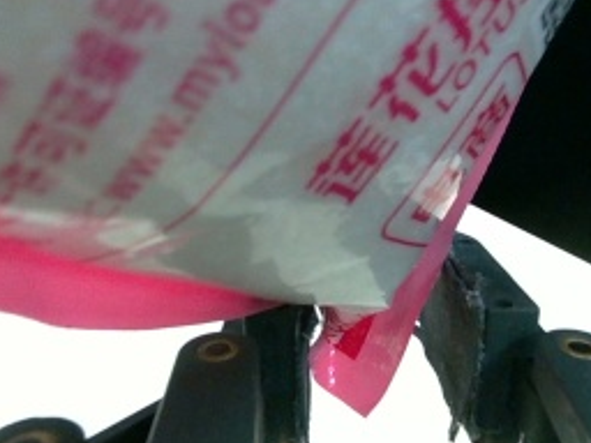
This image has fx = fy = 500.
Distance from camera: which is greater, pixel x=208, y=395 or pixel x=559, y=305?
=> Pixel x=559, y=305
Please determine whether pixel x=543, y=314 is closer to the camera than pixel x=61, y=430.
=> No
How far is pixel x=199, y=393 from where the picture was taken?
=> 62 mm
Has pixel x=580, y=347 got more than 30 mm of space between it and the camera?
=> Yes
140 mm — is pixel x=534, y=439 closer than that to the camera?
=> Yes
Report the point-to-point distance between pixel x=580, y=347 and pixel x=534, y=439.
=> 15 mm
